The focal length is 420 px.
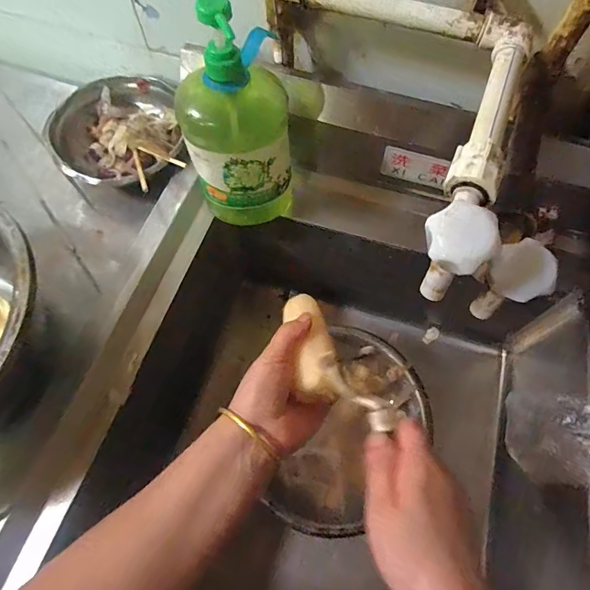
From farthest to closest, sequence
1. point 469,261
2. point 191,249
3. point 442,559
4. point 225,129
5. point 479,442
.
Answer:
point 479,442, point 191,249, point 225,129, point 442,559, point 469,261

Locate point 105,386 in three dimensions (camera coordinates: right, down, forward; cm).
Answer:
(-20.4, 9.7, 48.1)

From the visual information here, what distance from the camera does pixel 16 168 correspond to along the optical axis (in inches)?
25.09

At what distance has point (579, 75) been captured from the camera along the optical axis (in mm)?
435

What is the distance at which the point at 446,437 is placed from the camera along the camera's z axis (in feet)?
2.37

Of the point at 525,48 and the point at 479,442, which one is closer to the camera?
the point at 525,48

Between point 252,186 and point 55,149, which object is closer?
point 252,186

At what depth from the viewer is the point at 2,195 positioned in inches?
24.15

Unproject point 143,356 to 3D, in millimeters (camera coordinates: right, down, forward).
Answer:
(-174, 68, 506)

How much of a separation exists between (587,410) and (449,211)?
1.207ft

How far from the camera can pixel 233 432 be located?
0.35m

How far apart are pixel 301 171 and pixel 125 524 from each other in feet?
1.53

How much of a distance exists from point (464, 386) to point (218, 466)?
53.6 cm

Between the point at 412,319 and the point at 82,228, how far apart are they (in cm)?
54.6

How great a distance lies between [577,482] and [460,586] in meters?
0.27

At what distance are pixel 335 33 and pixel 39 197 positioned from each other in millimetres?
467

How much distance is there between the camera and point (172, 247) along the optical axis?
551mm

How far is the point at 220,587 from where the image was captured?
59.9cm

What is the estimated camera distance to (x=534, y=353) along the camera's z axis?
2.087 ft

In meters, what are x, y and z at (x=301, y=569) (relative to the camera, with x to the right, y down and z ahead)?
(0.012, 0.381, 0.623)

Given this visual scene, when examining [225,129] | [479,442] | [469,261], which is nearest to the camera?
[469,261]

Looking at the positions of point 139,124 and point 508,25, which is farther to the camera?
point 139,124

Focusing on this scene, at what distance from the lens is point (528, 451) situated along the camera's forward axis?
0.52 metres
